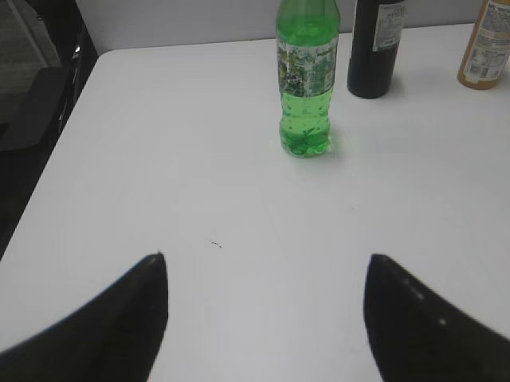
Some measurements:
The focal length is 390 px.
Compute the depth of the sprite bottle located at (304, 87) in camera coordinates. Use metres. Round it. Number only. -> 0.40
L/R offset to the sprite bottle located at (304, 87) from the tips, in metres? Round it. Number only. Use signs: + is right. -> 0.04
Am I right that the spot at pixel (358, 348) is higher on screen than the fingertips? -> no
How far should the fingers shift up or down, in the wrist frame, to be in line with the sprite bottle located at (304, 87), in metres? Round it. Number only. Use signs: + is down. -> -0.02
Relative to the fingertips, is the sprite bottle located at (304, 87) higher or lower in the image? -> higher
